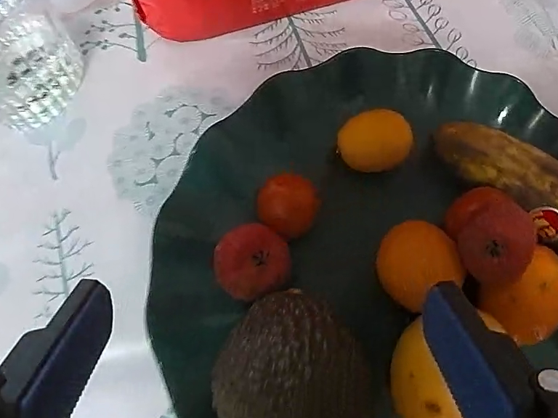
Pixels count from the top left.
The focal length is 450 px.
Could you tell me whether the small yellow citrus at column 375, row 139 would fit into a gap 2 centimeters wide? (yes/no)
No.
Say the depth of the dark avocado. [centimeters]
13.6 centimeters.
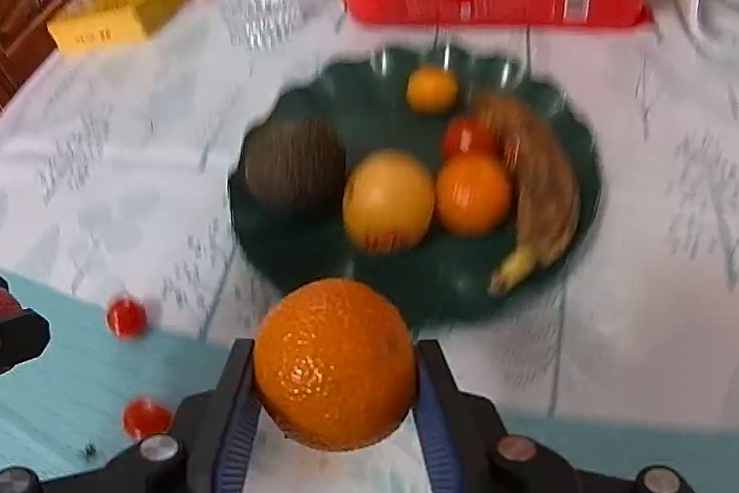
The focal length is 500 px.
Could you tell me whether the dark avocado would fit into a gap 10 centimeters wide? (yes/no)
Yes.
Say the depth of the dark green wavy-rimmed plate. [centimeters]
27.7 centimeters.
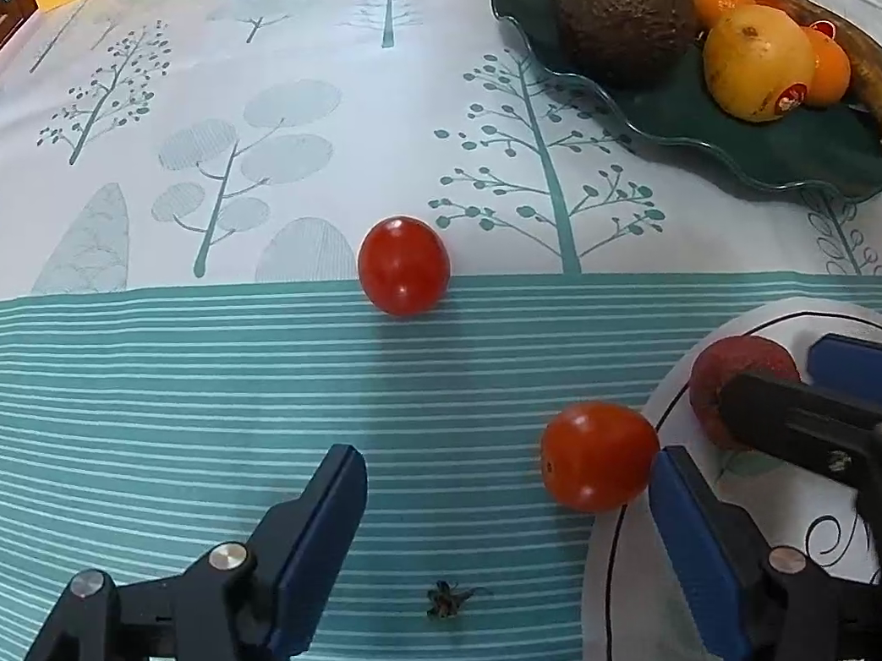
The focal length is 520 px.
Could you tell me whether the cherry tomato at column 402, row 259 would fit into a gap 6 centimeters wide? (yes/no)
Yes.
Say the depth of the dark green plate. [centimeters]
20.4 centimeters.
